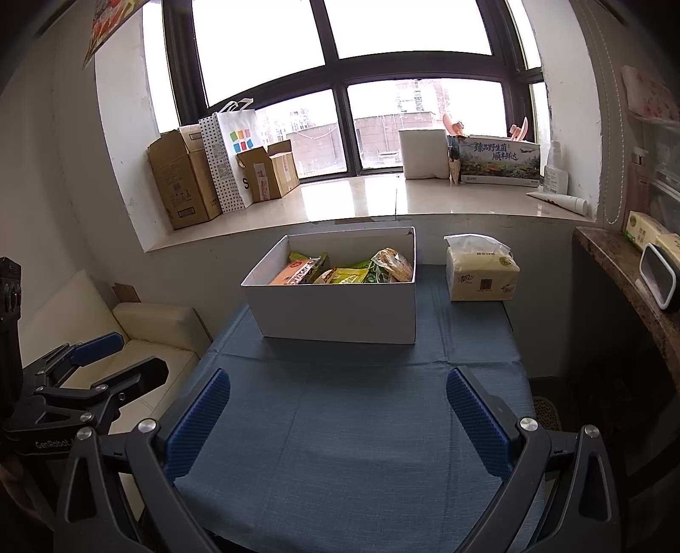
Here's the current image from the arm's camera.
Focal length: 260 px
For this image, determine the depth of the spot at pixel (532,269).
Around 51.5 cm.

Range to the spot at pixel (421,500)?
Around 21.0 cm.

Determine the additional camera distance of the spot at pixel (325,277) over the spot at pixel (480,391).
Around 39.7 cm.

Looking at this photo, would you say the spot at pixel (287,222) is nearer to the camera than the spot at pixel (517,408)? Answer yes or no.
No.

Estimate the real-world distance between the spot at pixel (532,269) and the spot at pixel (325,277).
Around 51.2 cm.

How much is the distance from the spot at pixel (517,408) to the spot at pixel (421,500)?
Around 17.6 cm.

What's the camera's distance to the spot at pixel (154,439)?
Around 5.9 cm.

